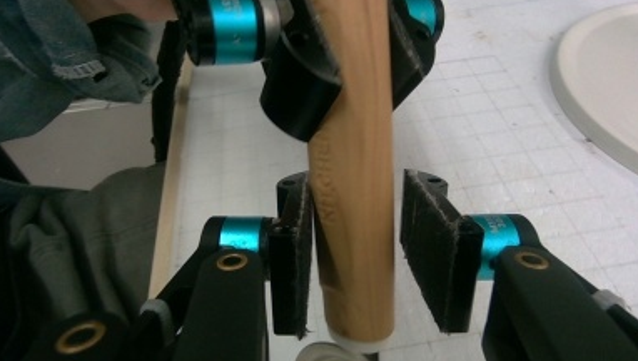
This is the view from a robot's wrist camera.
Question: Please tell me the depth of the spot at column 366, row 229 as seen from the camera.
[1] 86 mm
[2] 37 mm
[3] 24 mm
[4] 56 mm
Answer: [1] 86 mm

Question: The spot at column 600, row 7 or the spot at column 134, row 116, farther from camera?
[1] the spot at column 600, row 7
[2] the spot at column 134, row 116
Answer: [2] the spot at column 134, row 116

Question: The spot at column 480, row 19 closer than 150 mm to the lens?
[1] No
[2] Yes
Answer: [1] No

